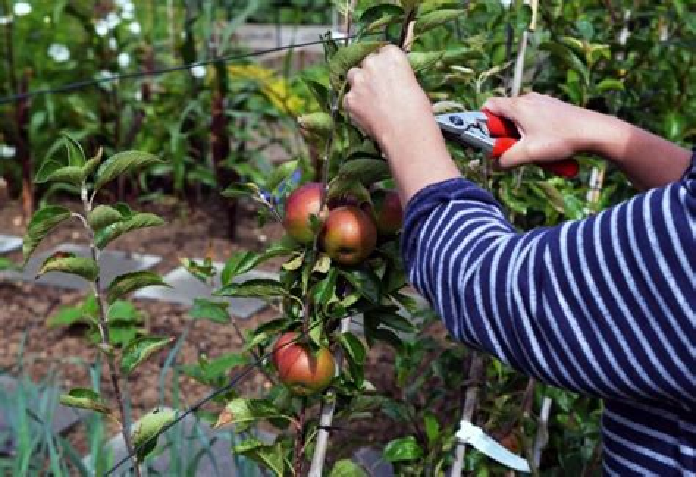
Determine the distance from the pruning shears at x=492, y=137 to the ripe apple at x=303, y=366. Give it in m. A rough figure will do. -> 0.4 m
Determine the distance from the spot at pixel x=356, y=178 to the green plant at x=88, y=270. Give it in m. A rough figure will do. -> 0.3 m
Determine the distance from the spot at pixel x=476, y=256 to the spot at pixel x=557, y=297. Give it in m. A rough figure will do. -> 0.1 m
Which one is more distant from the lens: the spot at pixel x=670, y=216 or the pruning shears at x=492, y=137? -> The pruning shears at x=492, y=137
